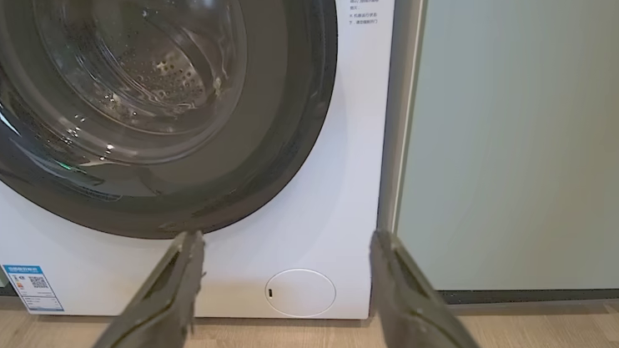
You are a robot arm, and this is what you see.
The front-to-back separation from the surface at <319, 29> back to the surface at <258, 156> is 7.4 cm.
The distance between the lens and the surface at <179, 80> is 48.9 cm.
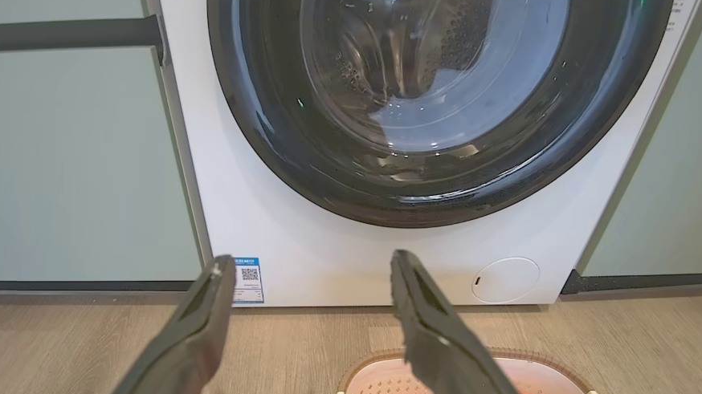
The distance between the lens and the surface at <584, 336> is 70.2 cm.
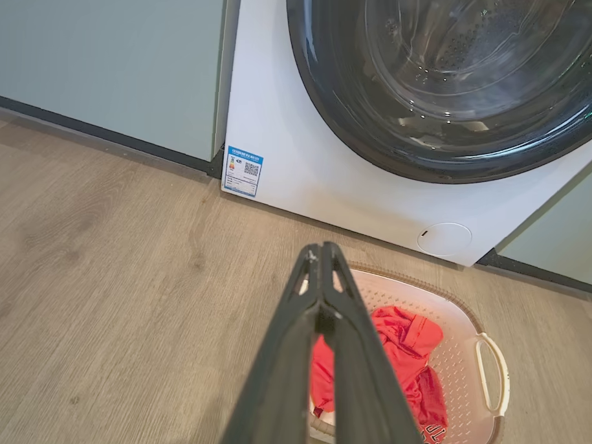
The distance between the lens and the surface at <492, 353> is 43.2 cm.
